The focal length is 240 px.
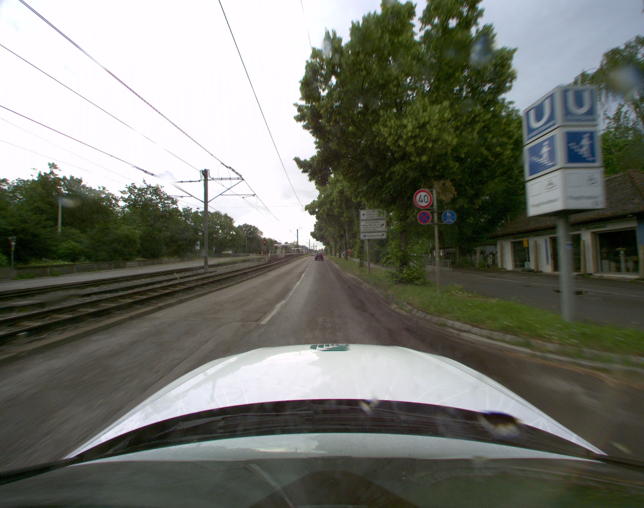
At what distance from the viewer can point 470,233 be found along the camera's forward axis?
28.6 m

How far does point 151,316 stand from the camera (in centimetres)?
604

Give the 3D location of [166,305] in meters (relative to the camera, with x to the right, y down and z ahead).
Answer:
(-4.60, 1.50, 6.93)

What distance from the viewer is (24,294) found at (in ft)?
31.6

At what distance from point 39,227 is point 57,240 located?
6.81ft

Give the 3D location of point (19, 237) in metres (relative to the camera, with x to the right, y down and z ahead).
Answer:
(-28.89, -1.41, 22.66)

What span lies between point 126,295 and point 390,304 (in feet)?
29.6

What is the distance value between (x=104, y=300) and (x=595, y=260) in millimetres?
23083

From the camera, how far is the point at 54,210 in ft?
127

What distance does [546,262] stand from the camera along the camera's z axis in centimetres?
1649

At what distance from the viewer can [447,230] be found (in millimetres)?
33055

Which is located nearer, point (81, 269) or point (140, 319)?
point (140, 319)

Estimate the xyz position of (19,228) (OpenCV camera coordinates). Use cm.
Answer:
(-2806, -215, 2198)

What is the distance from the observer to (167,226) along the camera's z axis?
1950 inches

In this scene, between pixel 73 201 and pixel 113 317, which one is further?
pixel 73 201

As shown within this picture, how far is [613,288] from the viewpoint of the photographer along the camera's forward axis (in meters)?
9.43

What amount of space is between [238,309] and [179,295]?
3.51m

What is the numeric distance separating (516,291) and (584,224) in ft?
33.9

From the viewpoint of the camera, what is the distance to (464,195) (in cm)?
1102

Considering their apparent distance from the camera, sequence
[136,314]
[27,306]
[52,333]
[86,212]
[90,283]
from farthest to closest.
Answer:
1. [86,212]
2. [90,283]
3. [27,306]
4. [136,314]
5. [52,333]

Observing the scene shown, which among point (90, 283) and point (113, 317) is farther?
point (90, 283)

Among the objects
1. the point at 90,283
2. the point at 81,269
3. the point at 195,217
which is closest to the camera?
the point at 90,283

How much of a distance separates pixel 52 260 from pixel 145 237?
42.1 feet
